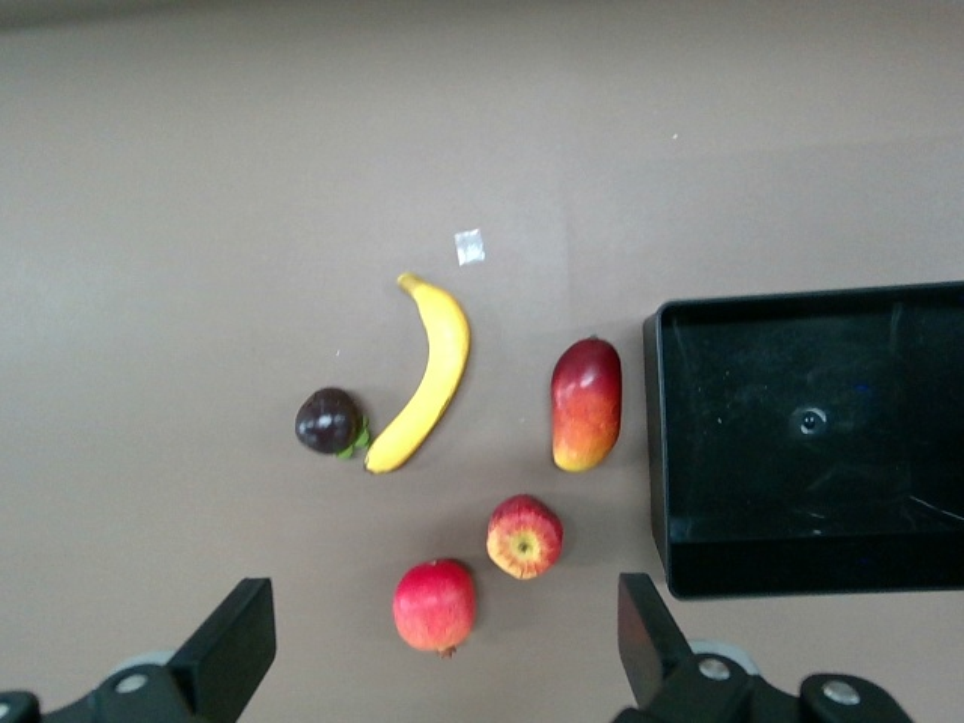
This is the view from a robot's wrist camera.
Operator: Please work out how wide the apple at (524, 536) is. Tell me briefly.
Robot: The apple at (524, 536) is roughly 0.069 m across.
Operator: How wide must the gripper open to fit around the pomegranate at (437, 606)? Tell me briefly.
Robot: The pomegranate at (437, 606) measures 0.076 m across.
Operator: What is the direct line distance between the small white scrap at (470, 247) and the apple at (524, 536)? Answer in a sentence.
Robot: The distance separating the small white scrap at (470, 247) and the apple at (524, 536) is roughly 0.270 m.
